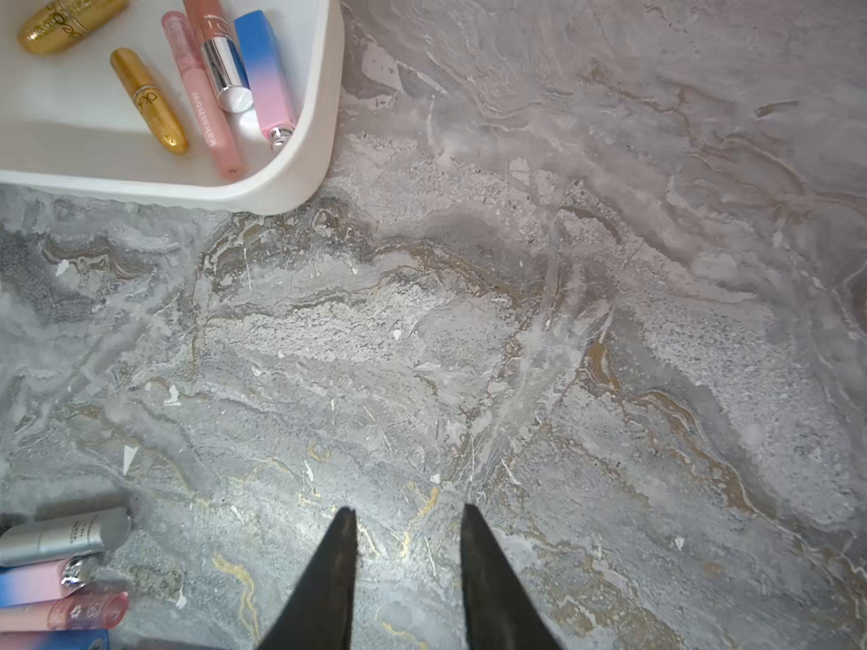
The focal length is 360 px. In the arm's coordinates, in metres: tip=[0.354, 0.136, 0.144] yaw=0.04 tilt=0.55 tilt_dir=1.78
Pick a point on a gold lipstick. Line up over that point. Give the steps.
Gold lipstick: pixel (137, 79)
Going straight down, the gripper lands at: (434, 425)
Gap right in the image ≈ -0.188 m
Gap up in the image ≈ 0.202 m
Image right, in the arm's axes = (cos(yaw), sin(yaw)) = (cos(0.04), sin(0.04)) = (0.999, 0.040)
Image up, in the arm's axes = (-sin(yaw), cos(yaw)) = (-0.040, 0.999)
Move = gap right × image right + gap up × image up = -0.188 × (0.999, 0.040) + 0.202 × (-0.040, 0.999) = (-0.196, 0.194) m
New position = tip + move = (0.354, 0.136) + (-0.196, 0.194) = (0.158, 0.330) m
Length of the move = √((-0.196)² + 0.194²) = 0.276 m
Lined up already (within 0.02 m)? 0.276 ≥ 0.02, so no
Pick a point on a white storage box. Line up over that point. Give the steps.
White storage box: pixel (21, 118)
Going straight down, the gripper lands at: (434, 425)
Gap right in the image ≈ -0.298 m
Gap up in the image ≈ 0.197 m
Image right, in the arm's axes = (cos(yaw), sin(yaw)) = (cos(0.04), sin(0.04)) = (0.999, 0.040)
Image up, in the arm's axes = (-sin(yaw), cos(yaw)) = (-0.040, 0.999)
Move = gap right × image right + gap up × image up = -0.298 × (0.999, 0.040) + 0.197 × (-0.040, 0.999) = (-0.306, 0.185) m
New position = tip + move = (0.354, 0.136) + (-0.306, 0.185) = (0.048, 0.321) m
Length of the move = √((-0.306)² + 0.185²) = 0.358 m
Lined up already (within 0.02 m)? 0.358 ≥ 0.02, so no
